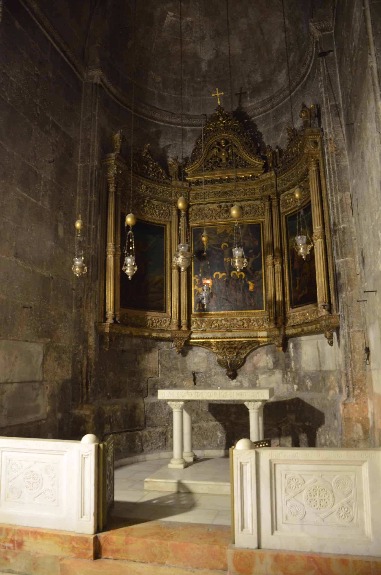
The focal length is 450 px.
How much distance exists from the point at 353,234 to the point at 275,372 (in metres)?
3.19

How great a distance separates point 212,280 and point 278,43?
201 inches

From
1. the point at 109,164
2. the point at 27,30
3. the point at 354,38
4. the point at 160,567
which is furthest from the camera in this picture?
the point at 109,164

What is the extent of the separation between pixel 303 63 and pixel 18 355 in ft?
23.4

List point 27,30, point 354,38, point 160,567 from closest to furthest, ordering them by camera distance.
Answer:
1. point 160,567
2. point 354,38
3. point 27,30

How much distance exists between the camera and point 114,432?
7.61 m

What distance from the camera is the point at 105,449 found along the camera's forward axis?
4.41 meters

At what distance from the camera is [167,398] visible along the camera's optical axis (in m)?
6.68

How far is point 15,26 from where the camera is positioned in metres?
6.46

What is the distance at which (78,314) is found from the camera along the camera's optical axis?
7469 millimetres

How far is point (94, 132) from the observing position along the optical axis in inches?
320

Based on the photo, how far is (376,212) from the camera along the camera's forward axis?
16.5ft

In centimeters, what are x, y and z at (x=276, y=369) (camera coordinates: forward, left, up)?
(840, -161, -153)

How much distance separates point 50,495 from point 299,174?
6.39m

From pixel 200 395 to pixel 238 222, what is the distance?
3837 mm

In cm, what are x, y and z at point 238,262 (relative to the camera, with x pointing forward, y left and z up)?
(695, -75, 39)

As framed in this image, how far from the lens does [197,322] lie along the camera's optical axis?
8750mm

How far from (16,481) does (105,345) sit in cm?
329

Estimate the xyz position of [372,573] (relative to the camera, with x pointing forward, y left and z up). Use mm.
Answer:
(3564, -1448, -2270)

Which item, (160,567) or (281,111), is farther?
(281,111)

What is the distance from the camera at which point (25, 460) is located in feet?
14.6

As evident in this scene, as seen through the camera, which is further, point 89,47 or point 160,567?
point 89,47
